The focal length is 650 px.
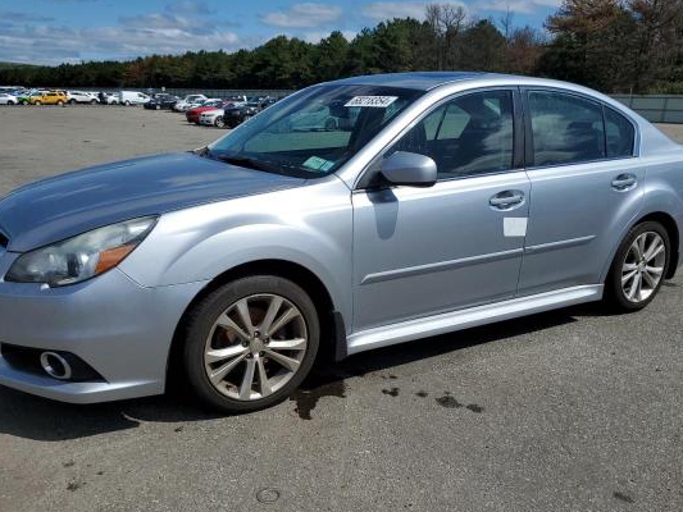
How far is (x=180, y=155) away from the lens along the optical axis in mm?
4267

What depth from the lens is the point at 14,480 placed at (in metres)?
2.64

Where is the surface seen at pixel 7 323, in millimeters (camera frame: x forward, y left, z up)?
(2820, 1457, -293)

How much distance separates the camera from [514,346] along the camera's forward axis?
165 inches

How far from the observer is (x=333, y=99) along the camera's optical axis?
162 inches

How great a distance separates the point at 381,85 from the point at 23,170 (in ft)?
34.2

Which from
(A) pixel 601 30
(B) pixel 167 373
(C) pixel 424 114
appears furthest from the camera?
(A) pixel 601 30

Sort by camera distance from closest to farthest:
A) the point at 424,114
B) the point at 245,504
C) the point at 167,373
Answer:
the point at 245,504, the point at 167,373, the point at 424,114

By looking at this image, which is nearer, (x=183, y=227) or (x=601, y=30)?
(x=183, y=227)

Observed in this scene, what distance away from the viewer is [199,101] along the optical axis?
57.5 metres

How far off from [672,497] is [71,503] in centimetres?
241

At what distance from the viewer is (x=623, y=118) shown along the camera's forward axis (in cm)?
453

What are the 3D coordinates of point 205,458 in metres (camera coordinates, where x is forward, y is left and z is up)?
(2.83, 0.60, -0.89)

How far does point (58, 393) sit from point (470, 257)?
7.35 feet

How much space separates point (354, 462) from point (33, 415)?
1.59 m

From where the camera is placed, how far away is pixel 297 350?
3.28 meters

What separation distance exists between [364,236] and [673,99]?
4679 centimetres

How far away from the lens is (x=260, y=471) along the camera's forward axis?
8.99 ft

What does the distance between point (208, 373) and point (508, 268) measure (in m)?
1.90

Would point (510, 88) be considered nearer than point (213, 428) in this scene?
No

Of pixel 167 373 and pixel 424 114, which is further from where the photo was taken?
pixel 424 114

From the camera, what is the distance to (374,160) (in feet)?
11.1

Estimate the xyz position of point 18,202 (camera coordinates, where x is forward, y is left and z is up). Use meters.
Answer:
(3.43, 1.70, 0.28)
